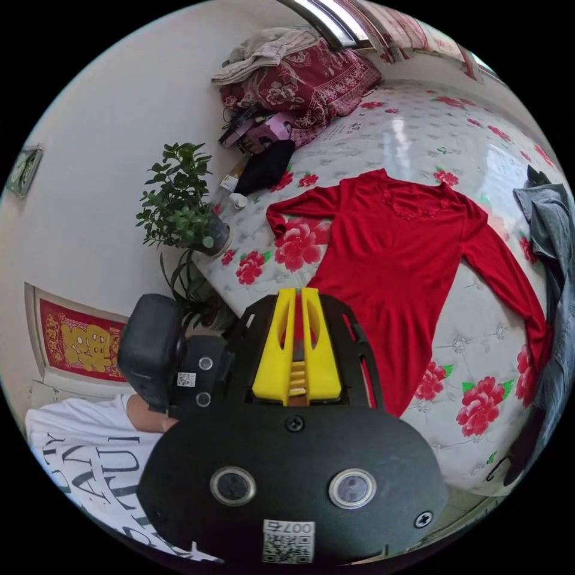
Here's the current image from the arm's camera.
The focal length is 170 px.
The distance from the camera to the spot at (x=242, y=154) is 35.1 in.
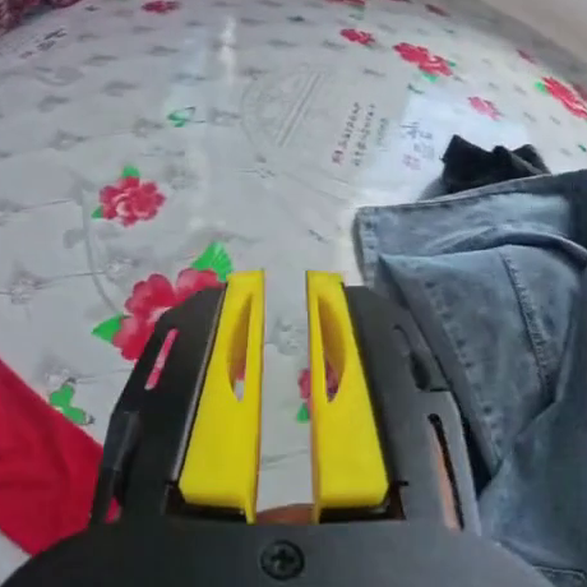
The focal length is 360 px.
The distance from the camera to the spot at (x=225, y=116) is 19.6 in.
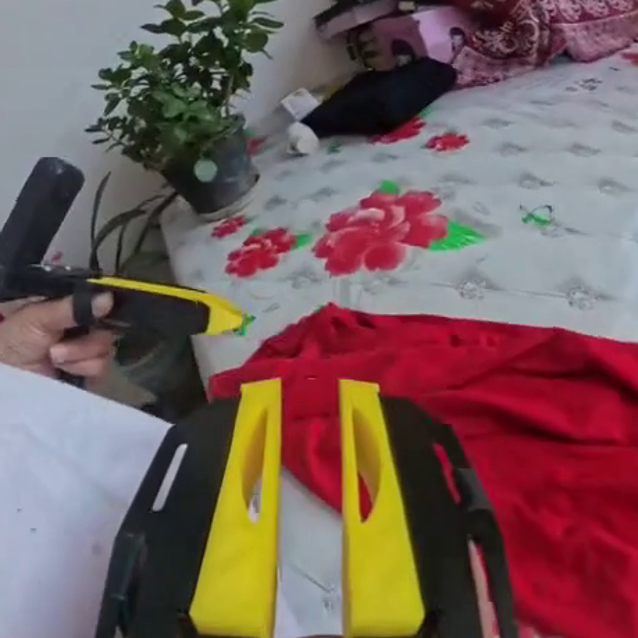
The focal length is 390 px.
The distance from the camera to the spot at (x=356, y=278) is 20.7 in.
